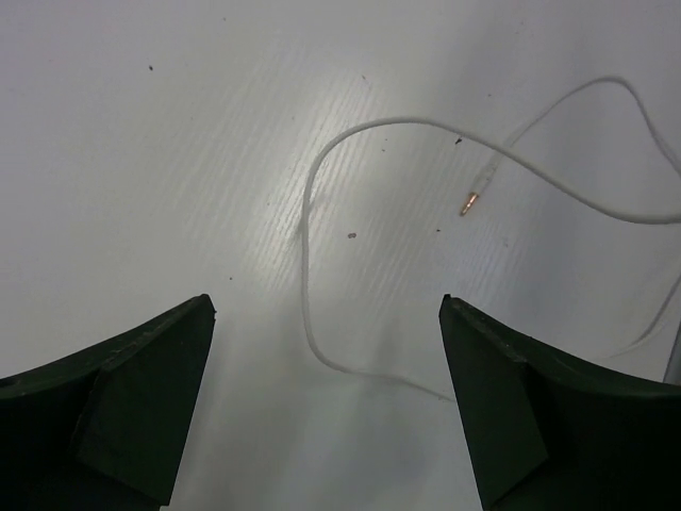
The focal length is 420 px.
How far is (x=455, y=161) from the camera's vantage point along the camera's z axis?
25.0cm

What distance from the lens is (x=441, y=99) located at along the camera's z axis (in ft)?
0.831

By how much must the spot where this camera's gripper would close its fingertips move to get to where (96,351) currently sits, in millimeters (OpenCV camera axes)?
(-51, 4, -53)

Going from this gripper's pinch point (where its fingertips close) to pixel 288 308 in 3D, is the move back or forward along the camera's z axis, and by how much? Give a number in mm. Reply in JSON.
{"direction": "forward", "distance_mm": 78}

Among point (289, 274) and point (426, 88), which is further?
point (426, 88)

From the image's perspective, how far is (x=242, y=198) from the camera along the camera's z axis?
22.9 cm

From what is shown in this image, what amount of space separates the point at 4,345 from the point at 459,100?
0.281 metres

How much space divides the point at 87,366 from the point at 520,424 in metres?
0.091

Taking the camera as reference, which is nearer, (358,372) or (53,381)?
(53,381)

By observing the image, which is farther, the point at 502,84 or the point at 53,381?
the point at 502,84

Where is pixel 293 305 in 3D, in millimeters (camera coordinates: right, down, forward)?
(-28, 27, 227)

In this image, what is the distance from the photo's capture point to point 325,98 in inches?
9.56

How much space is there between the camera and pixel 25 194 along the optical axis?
21.3 cm

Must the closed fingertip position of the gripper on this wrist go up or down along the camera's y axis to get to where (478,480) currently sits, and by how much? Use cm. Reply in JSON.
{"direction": "down", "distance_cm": 4.3}

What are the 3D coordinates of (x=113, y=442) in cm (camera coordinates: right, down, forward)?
(-4.8, 3.9, 8.6)

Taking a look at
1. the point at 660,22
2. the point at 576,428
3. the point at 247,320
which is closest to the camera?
the point at 576,428

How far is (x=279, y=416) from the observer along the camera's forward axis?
0.220m

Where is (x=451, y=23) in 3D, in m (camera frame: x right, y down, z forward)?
(0.067, -0.146, 0.260)

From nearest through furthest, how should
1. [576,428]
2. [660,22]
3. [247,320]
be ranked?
1. [576,428]
2. [247,320]
3. [660,22]

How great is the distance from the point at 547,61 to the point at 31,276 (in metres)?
0.326

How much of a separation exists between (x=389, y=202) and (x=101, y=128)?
0.163 metres

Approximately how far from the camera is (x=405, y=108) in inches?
9.82

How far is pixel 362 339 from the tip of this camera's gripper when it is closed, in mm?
88

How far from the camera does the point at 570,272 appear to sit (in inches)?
9.98

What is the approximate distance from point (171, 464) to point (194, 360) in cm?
3.0

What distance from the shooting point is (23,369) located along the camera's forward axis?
0.671 ft

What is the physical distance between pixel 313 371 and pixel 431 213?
112 millimetres
